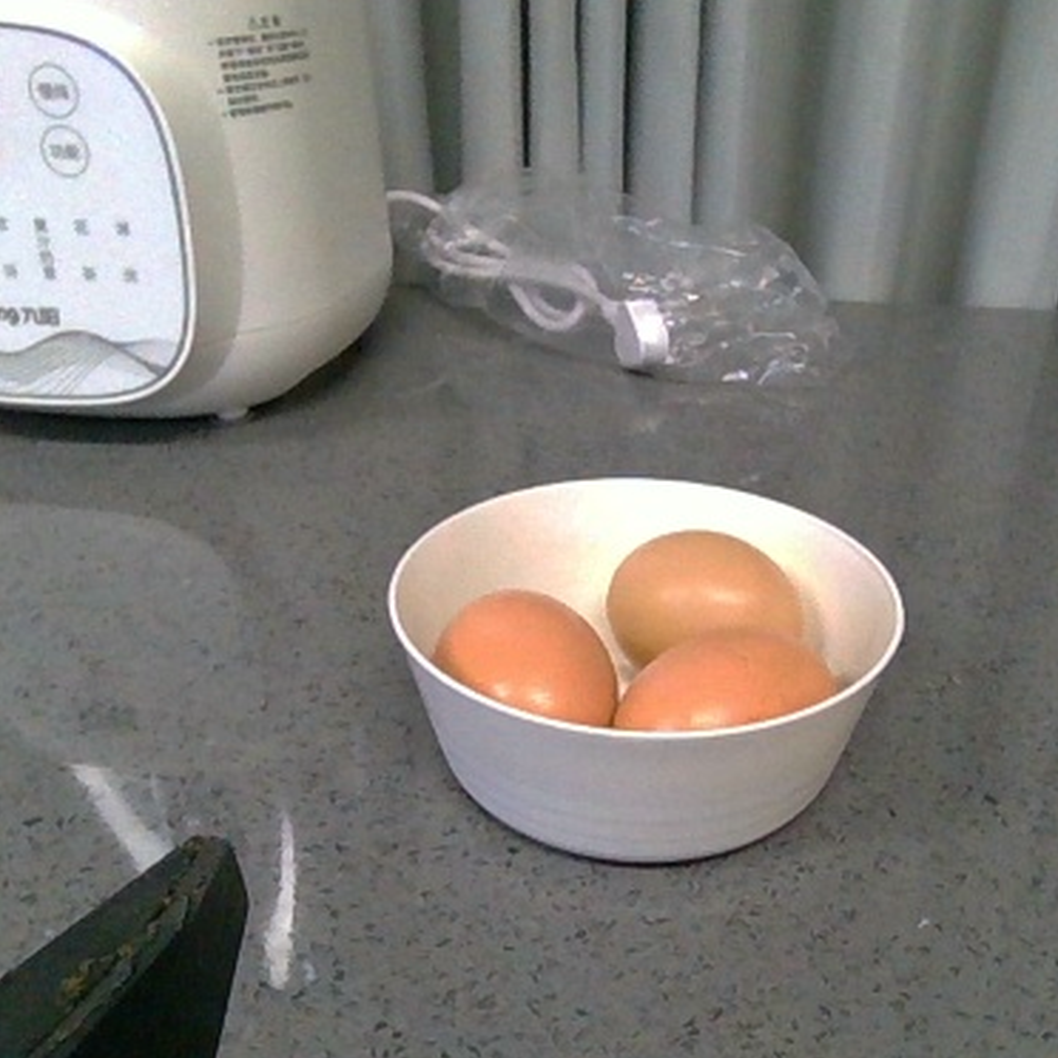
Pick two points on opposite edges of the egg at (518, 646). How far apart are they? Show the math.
Physical size ≈ 4.2 cm
Edge pixels: (446, 622), (616, 679)
Size in the image = √((616 − 446)² + (679 − 622)²) = 179 px
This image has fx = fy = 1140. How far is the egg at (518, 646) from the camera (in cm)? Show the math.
Distance = focal length × physical size / size in the image = 1140 × 4.2 / 179 = 26.7 cm
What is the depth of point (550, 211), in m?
0.618
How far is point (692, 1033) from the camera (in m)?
0.215
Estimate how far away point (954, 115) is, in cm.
64.5
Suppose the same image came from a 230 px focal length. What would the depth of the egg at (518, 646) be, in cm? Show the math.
Distance = focal length × physical size / size in the image = 230 × 4.2 / 179 = 5.4 cm
